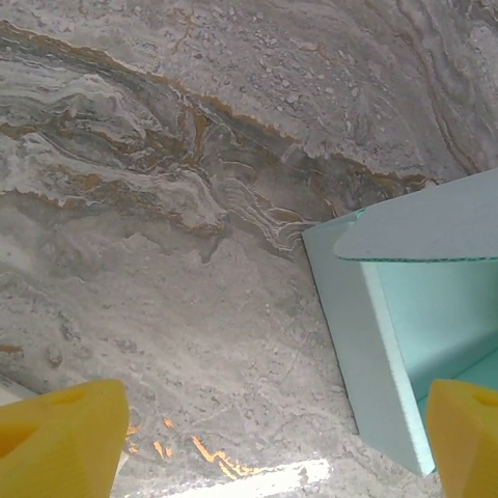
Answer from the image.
(1) left or right for the paper box at pixel (442, 279)
Solution: right
(2) how far do the fingers have to go forward to get to the paper box at pixel (442, 279)
In inches, please.
Solution: 5.0
